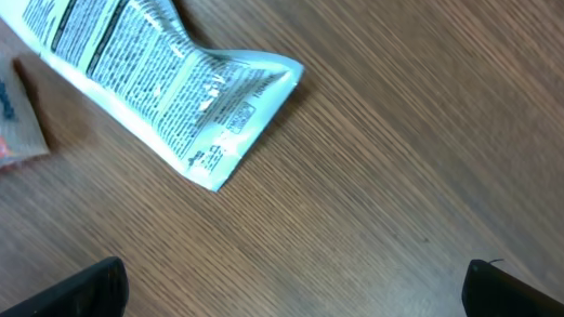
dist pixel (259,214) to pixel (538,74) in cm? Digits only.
16
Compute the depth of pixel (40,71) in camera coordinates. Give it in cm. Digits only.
18
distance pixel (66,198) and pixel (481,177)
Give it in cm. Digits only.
22
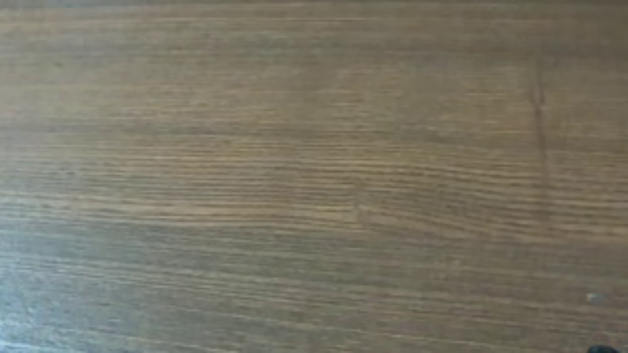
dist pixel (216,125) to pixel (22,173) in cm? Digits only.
10
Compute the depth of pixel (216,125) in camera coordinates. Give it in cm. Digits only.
31
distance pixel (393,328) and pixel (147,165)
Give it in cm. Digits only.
13
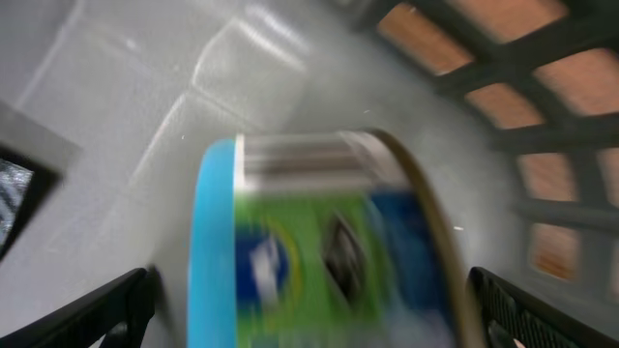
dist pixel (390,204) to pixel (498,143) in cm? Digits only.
6
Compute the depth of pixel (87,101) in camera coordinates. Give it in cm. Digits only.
9
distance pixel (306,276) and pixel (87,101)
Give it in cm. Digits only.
8
